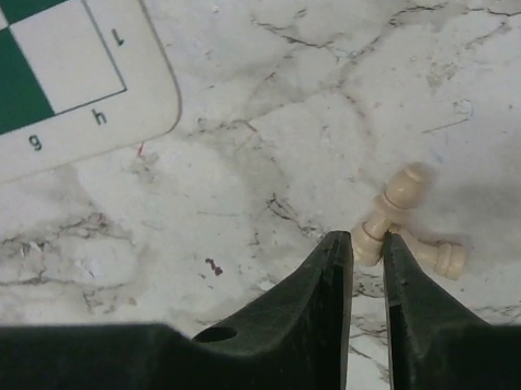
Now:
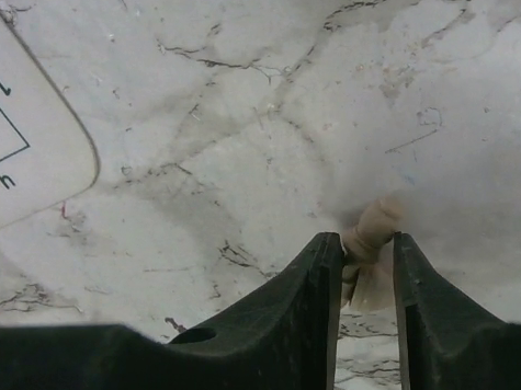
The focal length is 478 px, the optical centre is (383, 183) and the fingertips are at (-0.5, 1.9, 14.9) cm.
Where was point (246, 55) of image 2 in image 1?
[322, 37]
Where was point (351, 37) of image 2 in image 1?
[410, 33]
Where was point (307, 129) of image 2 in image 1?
[361, 105]
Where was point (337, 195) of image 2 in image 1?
[375, 164]
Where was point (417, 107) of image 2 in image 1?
[454, 98]
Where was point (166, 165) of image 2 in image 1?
[236, 121]
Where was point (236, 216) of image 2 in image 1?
[286, 172]
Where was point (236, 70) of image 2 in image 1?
[311, 48]
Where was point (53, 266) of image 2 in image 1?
[119, 199]
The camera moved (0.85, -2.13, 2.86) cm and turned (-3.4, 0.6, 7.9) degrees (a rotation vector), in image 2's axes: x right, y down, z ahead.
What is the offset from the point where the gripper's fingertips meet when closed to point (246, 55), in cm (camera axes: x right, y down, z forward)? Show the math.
Same point in image 1: (322, 37)
Lens distortion: small
Without the rotation = (322, 37) rotated by (3.4, -0.6, -7.9) degrees = (294, 16)
Parallax in x = 294 - 246 = 48 px
Pixels from centre = 294 - 383 = -89 px
Depth = (focal length · move right - pixels from centre · move ahead) / parallax = (478 · 0.85 - (-89) · 2.86) / 48 = (406.3 - (-254.54)) / 48 = 660.84 / 48 = 13.8 cm
Right of the camera = (x - centre x) · depth / focal length = (246 - 383) · 13.8 / 478 = -4.0 cm
Down from the camera = (y - centre y) · depth / focal length = (55 - 183) · 13.8 / 478 = -3.7 cm
From the fingertips = (right, down, depth) - fingertips = (-4.0, -3.7, 13.8) - (-0.5, 1.9, 14.9) = (-3.5, -5.6, -1.1) cm
Between the fingers? no
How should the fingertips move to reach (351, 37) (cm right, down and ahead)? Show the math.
Same point in image 1: (410, 33)
Lens distortion: small
Without the rotation = (410, 33) rotated by (3.4, -0.6, -7.9) degrees = (382, -1)
Parallax in y = -1 - 37 = -38 px
Pixels from centre = -1 - 183 = -184 px
Depth = (focal length · move down - pixels from centre · move ahead) / parallax = (478 · (-2.13) - (-184) · 2.86) / (-38) = (-1018.14 - (-526.24)) / (-38) = -491.9 / (-38) = 12.9 cm
Right of the camera = (x - centre x) · depth / focal length = (351 - 383) · 12.9 / 478 = -0.9 cm
Down from the camera = (y - centre y) · depth / focal length = (37 - 183) · 12.9 / 478 = -3.9 cm
From the fingertips = (right, down, depth) - fingertips = (-0.9, -3.9, 12.9) - (-0.5, 1.9, 14.9) = (-0.4, -5.8, -2.0) cm
Between the fingers? no
